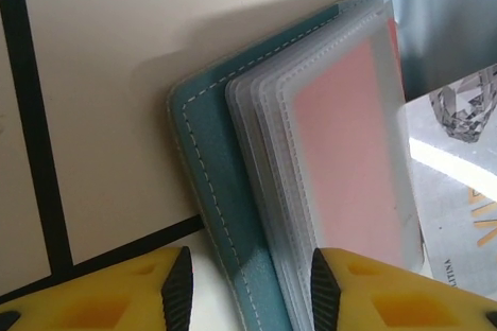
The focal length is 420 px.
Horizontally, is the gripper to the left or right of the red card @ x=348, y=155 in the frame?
left
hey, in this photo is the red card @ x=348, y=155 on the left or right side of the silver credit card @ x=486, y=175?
left
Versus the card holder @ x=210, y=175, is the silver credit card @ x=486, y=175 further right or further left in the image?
right
